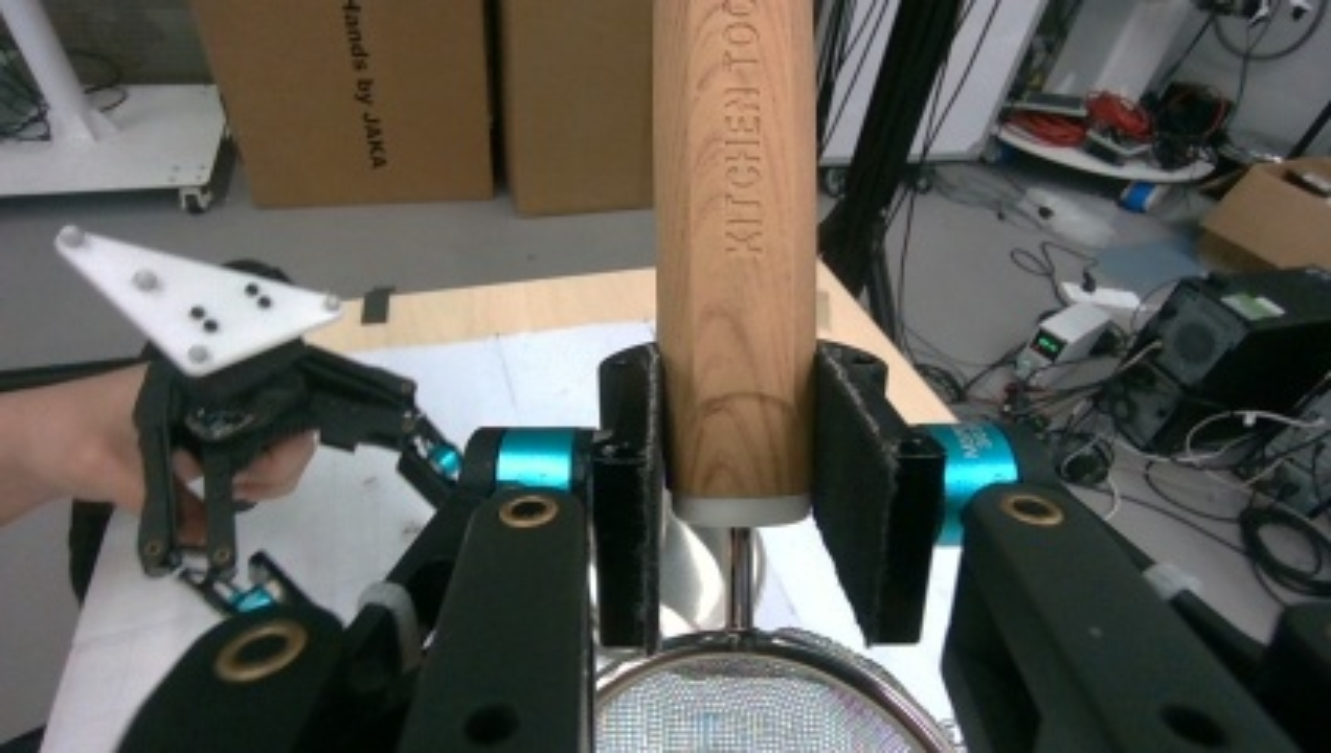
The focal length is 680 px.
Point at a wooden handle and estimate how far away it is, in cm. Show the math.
Pixel: (736, 183)
Edge pixels: (660, 263), (814, 263)
Size in the image = 814 − 660 = 154 px
Real size ≈ 2.3 cm
Distance = focal length × real size / size in the image = 680 × 2.3 / 154 = 10.2 cm
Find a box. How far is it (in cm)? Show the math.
Pixel: (353, 80)
Edge pixels: (225, 104), (488, 93)
Size in the image = √((488 − 225)² + (104 − 93)²) = 263 px
Real size ≈ 60.5 cm
Distance = focal length × real size / size in the image = 680 × 60.5 / 263 = 156.4 cm
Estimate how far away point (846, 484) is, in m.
0.09
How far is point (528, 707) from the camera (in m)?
0.05
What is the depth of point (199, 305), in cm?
25.6
